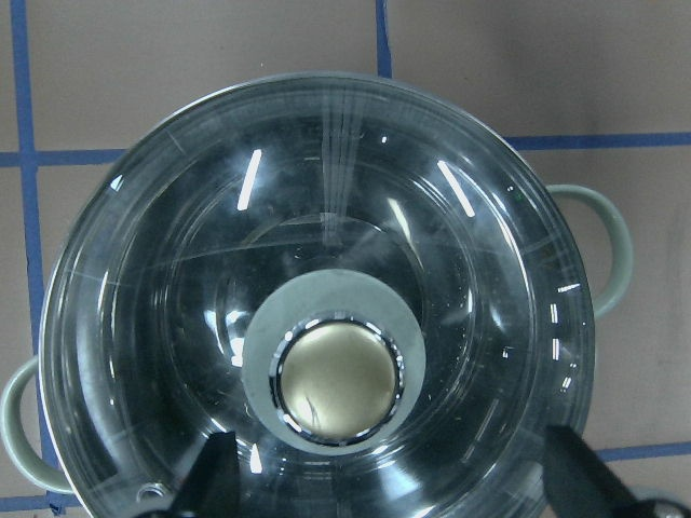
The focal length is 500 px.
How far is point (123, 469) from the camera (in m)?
0.216
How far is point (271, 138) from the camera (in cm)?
22.1
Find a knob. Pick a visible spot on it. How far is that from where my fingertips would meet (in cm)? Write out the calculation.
Where the fingertips would meet: at (387, 439), depth ≈ 16.0 cm
Knob: at (337, 377), depth ≈ 16.0 cm
Ahead = object depth − fingertip depth = 16.0 − 16.0 = 0.0 cm
Right of the fingertips ≈ -1.6 cm
Down from the fingertips ≈ -2.0 cm
Distance = √(ahead² + right² + down²) = √(0.0² + (-1.6)² + (-2.0)²) = 2.6 cm
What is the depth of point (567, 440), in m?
0.132
